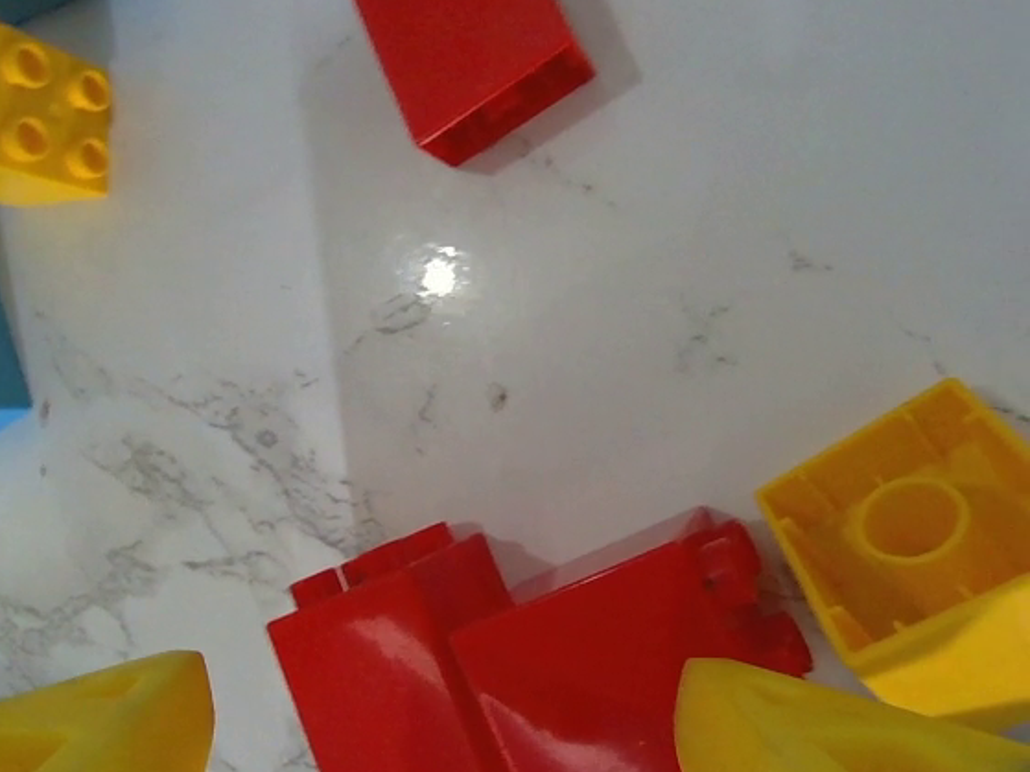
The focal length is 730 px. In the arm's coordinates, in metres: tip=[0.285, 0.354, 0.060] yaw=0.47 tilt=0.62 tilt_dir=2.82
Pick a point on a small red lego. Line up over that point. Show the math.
Small red lego: pixel (400, 739)
Going straight down, the gripper lands at: (493, 656)
Gap right in the image: about -0.016 m
Gap up in the image: about -0.016 m
Image right, in the arm's axes = (cos(yaw), sin(yaw)) = (cos(0.47), sin(0.47)) = (0.892, 0.453)
Image up, in the arm's axes = (-sin(yaw), cos(yaw)) = (-0.453, 0.892)
Move = gap right * image right + gap up * image up = -0.016 * (0.892, 0.453) + (-0.016) * (-0.453, 0.892) = (-0.007, -0.022) m
Target = tip + move = (0.285, 0.354) + (-0.007, -0.022) = (0.278, 0.332) m
Length of the move = sqrt((-0.007)^2 + (-0.022)^2) = 0.023 m
Lined up to begin with (within 0.02 m)? 0.023 >= 0.02, so no
